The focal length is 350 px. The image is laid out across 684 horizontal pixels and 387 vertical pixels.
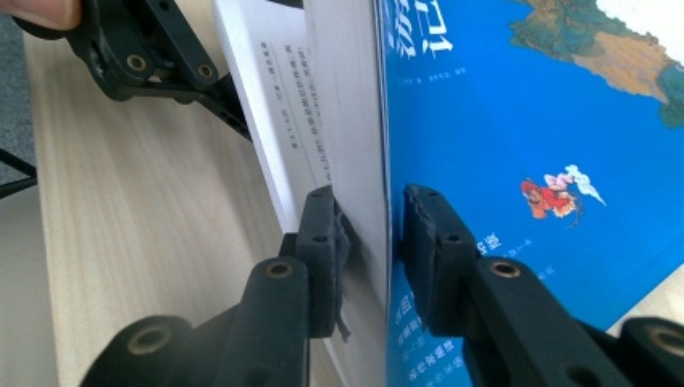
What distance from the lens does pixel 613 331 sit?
15.4 centimetres

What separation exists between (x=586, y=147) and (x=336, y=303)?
195mm

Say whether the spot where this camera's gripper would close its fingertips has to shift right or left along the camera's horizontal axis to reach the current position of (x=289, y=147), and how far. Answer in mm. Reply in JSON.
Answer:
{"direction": "left", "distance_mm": 31}

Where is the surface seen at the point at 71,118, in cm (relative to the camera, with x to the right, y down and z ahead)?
(-14.4, -4.0, 18.6)

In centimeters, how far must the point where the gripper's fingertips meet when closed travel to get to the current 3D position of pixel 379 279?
2.6

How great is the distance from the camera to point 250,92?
0.146 meters

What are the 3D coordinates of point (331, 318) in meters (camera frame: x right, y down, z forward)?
(-0.002, 0.028, 0.078)

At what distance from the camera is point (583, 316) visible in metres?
0.157

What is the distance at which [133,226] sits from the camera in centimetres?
16.4

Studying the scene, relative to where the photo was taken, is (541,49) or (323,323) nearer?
(323,323)

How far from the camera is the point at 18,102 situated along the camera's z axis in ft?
3.310

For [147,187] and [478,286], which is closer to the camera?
[478,286]

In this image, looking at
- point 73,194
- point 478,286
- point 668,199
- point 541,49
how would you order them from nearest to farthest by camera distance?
point 478,286 < point 73,194 < point 668,199 < point 541,49

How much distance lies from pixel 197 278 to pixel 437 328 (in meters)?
0.115

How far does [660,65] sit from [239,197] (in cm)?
28.6

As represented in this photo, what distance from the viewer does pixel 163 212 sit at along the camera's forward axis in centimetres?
16.8

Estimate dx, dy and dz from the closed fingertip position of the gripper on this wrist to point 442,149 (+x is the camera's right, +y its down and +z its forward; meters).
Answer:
(0.047, -0.031, 0.080)

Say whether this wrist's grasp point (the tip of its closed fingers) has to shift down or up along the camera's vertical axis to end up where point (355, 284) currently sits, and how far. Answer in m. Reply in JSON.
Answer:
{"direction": "down", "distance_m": 0.019}

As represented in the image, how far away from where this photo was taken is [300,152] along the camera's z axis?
153mm

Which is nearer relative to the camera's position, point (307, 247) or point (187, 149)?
point (307, 247)

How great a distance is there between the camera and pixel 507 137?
0.201 metres

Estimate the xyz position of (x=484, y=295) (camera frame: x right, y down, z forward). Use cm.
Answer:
(2.6, 1.9, 6.4)

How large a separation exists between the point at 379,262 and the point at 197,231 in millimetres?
107

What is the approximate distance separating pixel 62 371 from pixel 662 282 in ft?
0.883

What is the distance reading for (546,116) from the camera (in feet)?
0.688

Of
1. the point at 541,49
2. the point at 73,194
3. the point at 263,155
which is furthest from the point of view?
the point at 541,49

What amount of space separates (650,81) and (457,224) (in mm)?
242
